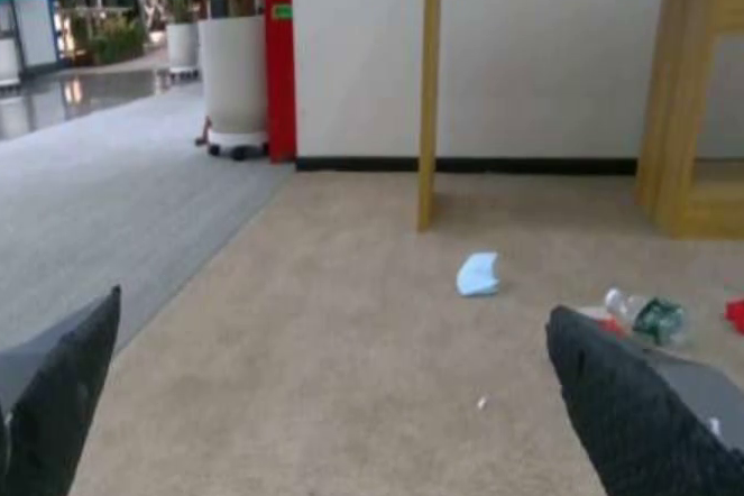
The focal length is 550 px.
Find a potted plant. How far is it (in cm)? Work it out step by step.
Location: (235, 54)
Edges: (201, 35), (264, 35)
Apparent size = 264 - 201 = 63 px
Physical size ≈ 28.1 cm
Depth = focal length × physical size / apparent size = 550 × 28.1 / 63 = 245.3 cm
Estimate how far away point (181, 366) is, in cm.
105.3
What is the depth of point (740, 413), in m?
0.088
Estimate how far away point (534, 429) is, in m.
0.830
